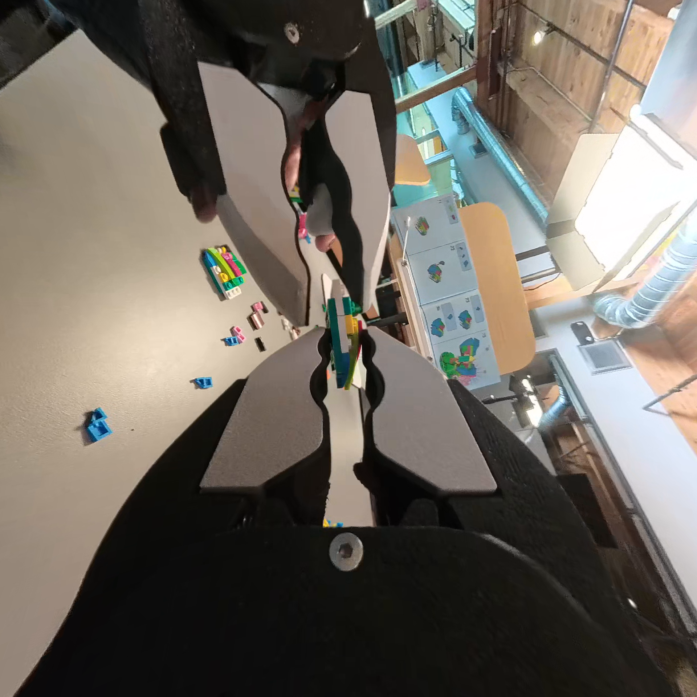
### Tell me how far into the scene the spot at (466, 256) sits, measured from the camera. Use m. Roughly is fine. Use a full sentence.
In this image, the depth of the spot at (466, 256) is roughly 0.57m.

### I'm wondering how far the spot at (346, 235) is from the grey table @ (94, 226). Use m. Roughly is fine. Use a full sentence.
A string stretched from the grey table @ (94, 226) to the spot at (346, 235) would measure 0.16m.

### Going by depth from the camera, is the grey table @ (94, 226) the nearer one relative to the spot at (667, 1)? (yes/no)
Yes.

### What is the direct line distance between the spot at (198, 211) and the spot at (293, 417), in m? Roughly is fine. Use a full sentence.
Taking depth into account, the spot at (198, 211) and the spot at (293, 417) are 0.10m apart.

### What's the z-distance of the spot at (346, 235) from the camera, in m? Roughly is fine. Use a full sentence.
The spot at (346, 235) lies at roughly 0.13m from the camera.

### Tell me: the spot at (637, 100) or the spot at (422, 251), which is nearer the camera? Use a full sentence.
Between the spot at (637, 100) and the spot at (422, 251), the lens is nearest to the spot at (422, 251).

### What is the true 3D distance from the spot at (466, 256) to the spot at (422, 251), in m? Roughly is fine. Use a full sentence.
The direct distance between the spot at (466, 256) and the spot at (422, 251) works out to 0.09m.

